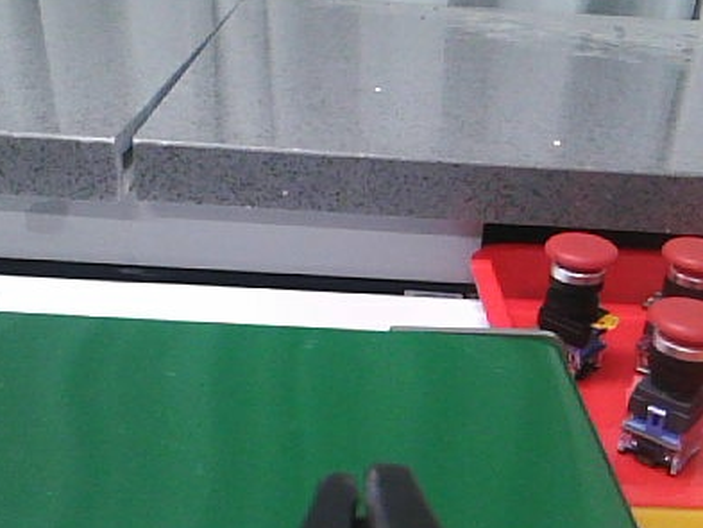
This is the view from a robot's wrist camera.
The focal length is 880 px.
> How far from the camera would you say the point at column 410, row 0 is?
about 111.3 cm
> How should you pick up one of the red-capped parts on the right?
Grip it gently around its dark body below the cap, keeping clear of its neighbours and the container wall.
> Quick one: depth of the green conveyor belt @ column 165, row 448?
about 30.1 cm
> hey which is further back, the point at column 564, row 187 or the point at column 346, row 442
the point at column 564, row 187
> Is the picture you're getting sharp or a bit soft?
A bit soft and slightly grainy
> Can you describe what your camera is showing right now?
A flat green surface fills the lower part of the view, with the dark tips of my gripper at the bottom edge. To the right, a red container holds push-button switches with red mushroom-shaped caps. Behind everything are grey speckled slabs with a shiny top and a gap between them.
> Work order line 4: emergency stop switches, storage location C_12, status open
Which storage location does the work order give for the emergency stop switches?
The work order gives the storage location as C_12.
